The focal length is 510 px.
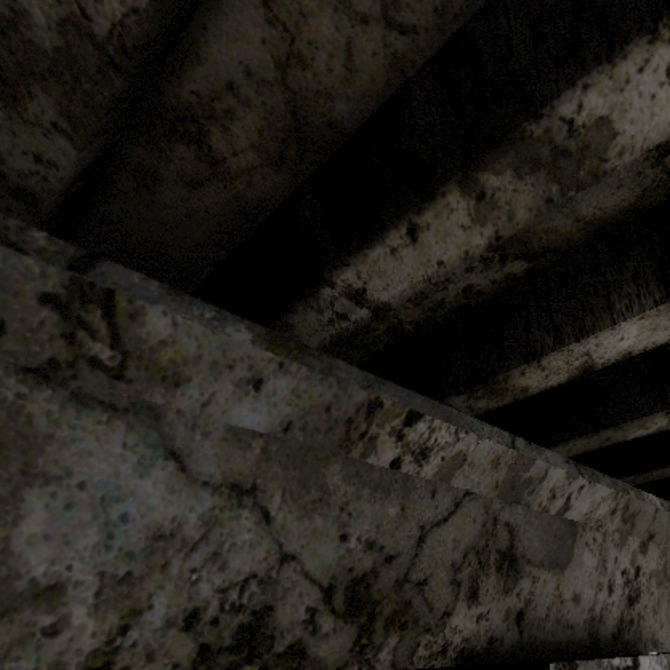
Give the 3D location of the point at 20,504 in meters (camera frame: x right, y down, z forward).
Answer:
(-0.31, 0.17, 0.50)

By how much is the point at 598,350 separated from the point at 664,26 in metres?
0.66

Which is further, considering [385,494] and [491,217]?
[385,494]

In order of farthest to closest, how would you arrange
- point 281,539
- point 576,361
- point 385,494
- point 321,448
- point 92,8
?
point 576,361
point 385,494
point 321,448
point 281,539
point 92,8

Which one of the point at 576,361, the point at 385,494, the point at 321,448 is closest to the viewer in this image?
the point at 321,448

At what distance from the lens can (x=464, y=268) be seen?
1.09 metres

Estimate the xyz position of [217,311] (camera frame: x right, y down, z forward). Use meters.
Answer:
(-0.14, -0.02, 0.62)

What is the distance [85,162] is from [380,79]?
1.37 ft

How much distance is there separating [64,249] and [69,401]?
16 cm

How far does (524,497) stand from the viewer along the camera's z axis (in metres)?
1.05

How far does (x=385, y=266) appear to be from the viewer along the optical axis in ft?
2.71

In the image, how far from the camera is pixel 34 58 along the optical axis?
1.80 ft

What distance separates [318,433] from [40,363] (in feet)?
1.18

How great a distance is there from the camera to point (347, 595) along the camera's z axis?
747 millimetres

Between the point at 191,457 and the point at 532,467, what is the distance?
0.72m

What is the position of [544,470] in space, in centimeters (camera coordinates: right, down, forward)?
(44, 29, 105)

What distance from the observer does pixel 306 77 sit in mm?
745

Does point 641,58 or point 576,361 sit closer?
point 641,58

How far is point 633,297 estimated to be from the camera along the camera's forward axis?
38.0 inches

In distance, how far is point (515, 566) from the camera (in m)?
1.03

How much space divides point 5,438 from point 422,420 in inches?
22.2

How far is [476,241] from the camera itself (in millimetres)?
782
